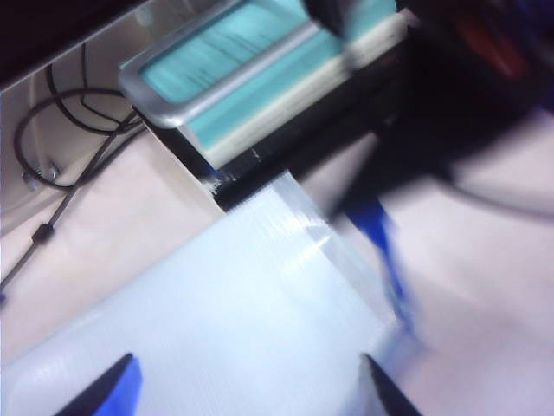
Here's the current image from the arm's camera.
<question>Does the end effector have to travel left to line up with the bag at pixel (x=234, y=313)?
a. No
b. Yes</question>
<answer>b</answer>
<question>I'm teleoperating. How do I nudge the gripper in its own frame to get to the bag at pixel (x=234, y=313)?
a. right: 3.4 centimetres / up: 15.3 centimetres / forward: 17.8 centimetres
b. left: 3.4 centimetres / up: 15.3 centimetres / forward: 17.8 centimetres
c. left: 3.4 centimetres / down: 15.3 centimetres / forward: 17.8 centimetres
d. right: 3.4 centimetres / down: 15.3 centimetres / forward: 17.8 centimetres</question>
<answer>c</answer>
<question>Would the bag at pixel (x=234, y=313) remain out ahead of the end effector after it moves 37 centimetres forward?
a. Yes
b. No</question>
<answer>b</answer>
